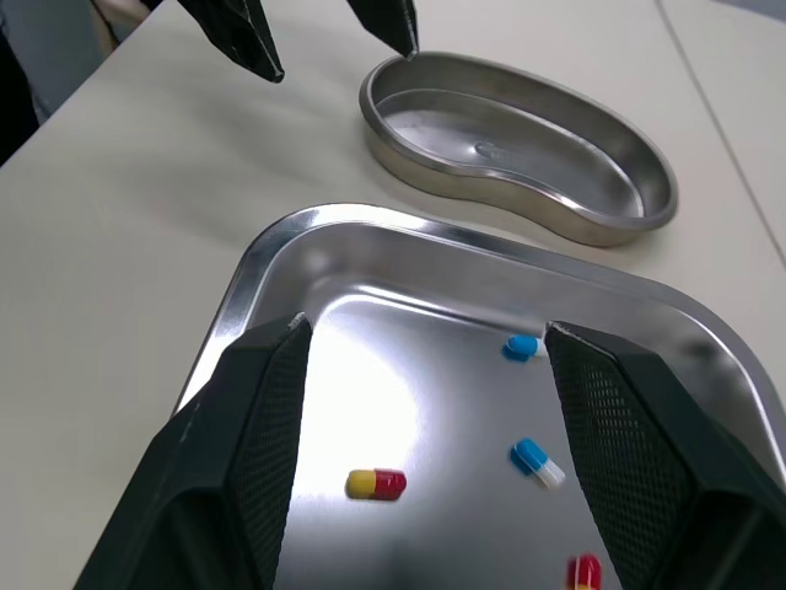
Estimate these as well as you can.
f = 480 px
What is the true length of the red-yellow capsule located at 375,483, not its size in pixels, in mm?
That's around 19 mm.
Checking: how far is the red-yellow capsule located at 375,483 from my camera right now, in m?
Approximately 0.153 m.
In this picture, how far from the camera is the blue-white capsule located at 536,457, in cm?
The camera is 17.4 cm from the blue-white capsule located at 536,457.
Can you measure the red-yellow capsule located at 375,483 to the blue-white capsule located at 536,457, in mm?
About 62 mm.
